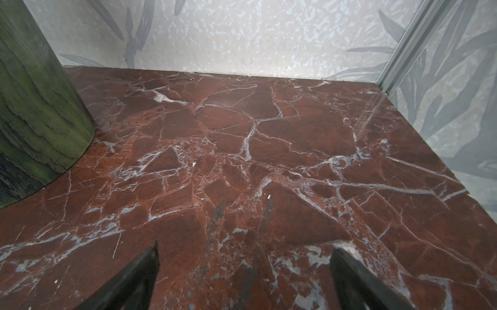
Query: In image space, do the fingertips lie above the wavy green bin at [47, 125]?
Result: No.
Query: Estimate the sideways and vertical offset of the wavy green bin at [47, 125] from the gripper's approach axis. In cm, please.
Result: Shift 20.3 cm to the left and 3.2 cm up.
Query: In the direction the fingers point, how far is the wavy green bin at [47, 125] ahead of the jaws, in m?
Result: Still 0.119 m.
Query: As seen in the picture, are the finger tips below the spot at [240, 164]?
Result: Yes.
